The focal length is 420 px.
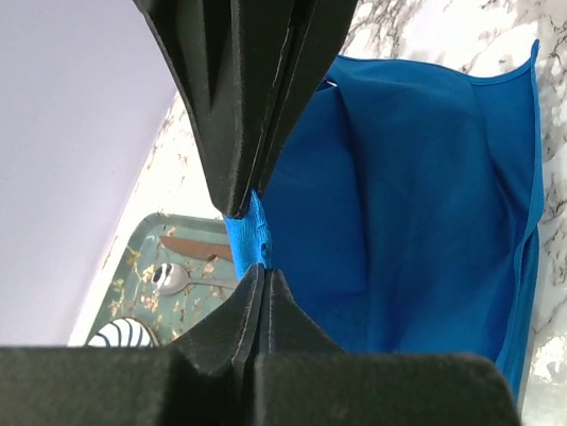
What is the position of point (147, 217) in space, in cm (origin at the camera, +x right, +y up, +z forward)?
(-18.6, -0.6, 56.8)

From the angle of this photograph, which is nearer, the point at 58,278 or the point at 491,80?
the point at 491,80

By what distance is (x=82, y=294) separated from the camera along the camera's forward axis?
0.64 m

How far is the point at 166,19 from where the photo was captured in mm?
151

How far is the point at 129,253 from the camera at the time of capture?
57.2 centimetres

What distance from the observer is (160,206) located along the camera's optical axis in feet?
1.95

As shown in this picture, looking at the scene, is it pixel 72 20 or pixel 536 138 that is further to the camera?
pixel 72 20

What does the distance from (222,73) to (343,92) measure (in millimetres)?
133

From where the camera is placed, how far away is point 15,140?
0.57 m

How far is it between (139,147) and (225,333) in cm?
66.1

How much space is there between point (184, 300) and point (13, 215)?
299 mm

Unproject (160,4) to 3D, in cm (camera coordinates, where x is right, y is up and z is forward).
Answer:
(-4.4, 7.4, 14.9)

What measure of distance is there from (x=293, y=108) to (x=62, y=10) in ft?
2.04

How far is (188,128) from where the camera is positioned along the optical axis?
0.64 meters

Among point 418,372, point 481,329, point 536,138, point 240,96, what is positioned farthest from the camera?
point 536,138

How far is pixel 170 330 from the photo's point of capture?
0.45 m

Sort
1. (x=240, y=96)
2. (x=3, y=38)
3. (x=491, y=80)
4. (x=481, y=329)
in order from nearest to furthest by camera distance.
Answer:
(x=240, y=96), (x=481, y=329), (x=491, y=80), (x=3, y=38)

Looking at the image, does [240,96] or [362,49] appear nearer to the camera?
[240,96]

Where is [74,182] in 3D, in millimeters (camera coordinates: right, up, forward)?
(-314, 46, 625)

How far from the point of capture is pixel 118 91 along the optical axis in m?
0.67

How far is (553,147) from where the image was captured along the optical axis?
0.28 m

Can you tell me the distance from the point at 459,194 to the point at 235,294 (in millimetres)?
215

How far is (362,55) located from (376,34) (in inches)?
1.07
